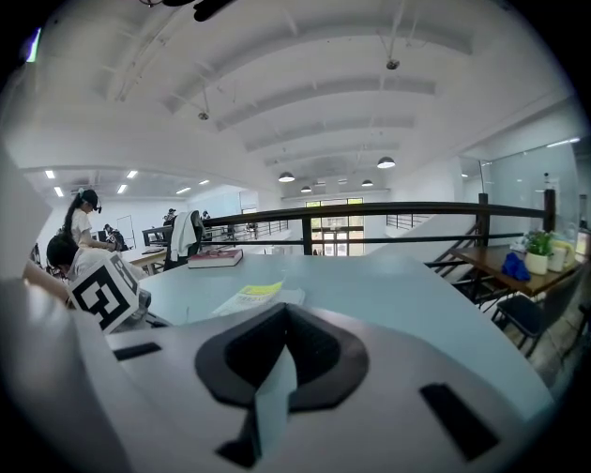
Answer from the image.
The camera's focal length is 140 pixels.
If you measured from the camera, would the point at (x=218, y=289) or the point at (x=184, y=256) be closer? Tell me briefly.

It's the point at (x=218, y=289).

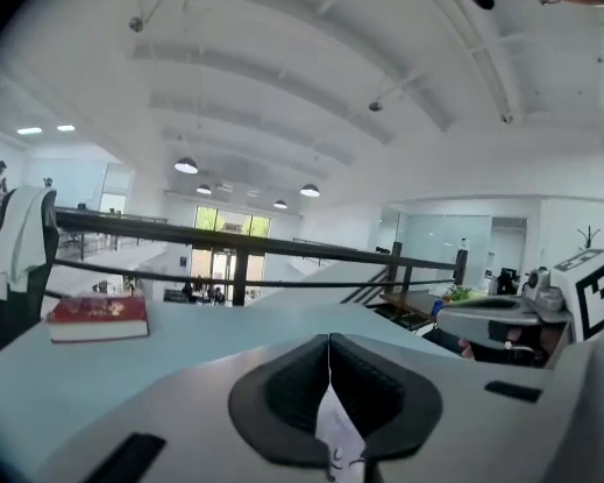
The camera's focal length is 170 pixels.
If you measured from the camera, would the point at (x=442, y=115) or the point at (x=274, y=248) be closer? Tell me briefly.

It's the point at (x=274, y=248).

